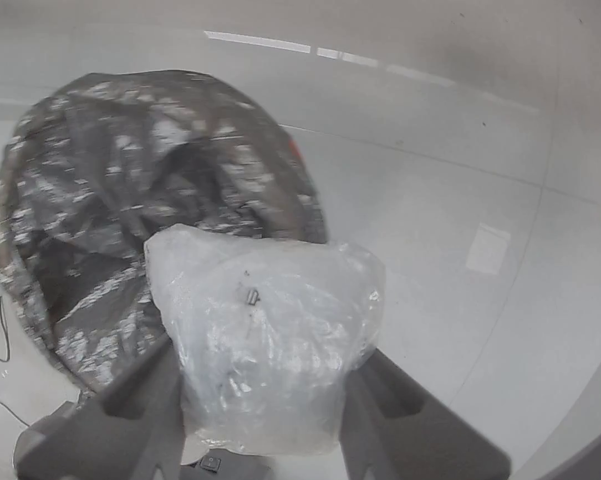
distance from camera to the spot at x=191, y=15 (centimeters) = 29.6
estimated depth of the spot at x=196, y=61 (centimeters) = 31.9
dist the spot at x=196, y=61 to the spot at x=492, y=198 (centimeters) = 47.3
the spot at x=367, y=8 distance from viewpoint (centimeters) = 30.4
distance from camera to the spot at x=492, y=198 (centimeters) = 39.7
